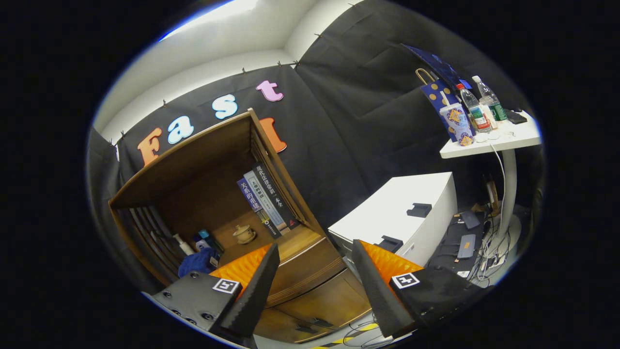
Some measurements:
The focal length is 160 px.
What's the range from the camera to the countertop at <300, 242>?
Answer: Roughly 0.425 metres.
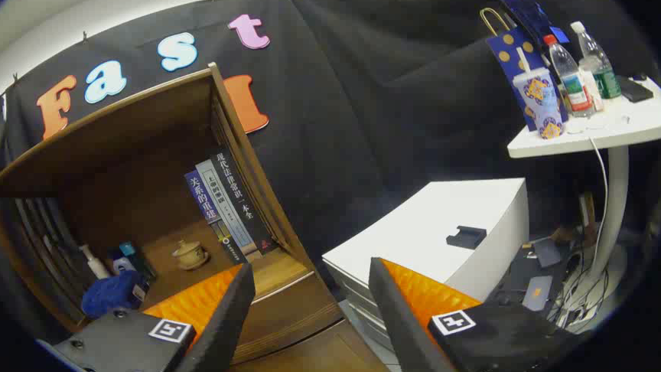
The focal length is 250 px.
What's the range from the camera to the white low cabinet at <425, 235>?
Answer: Roughly 0.621 metres.
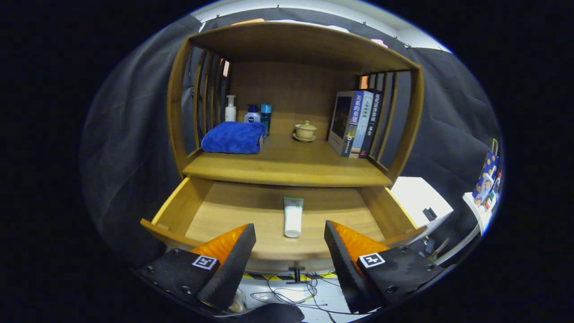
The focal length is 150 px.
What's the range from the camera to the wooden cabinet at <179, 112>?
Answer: Roughly 0.241 metres.
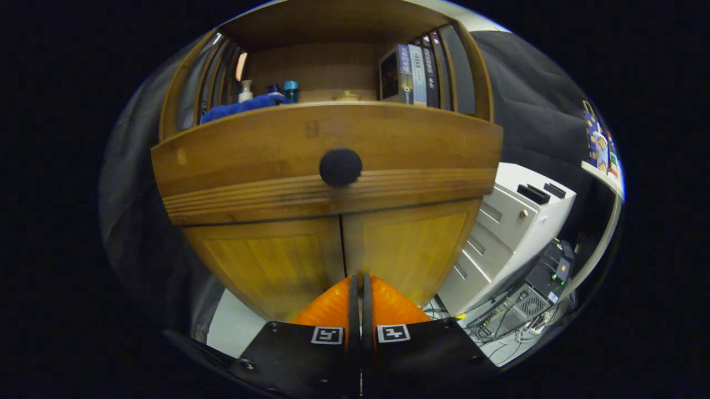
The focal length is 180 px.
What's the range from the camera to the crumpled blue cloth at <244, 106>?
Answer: Roughly 0.248 metres.
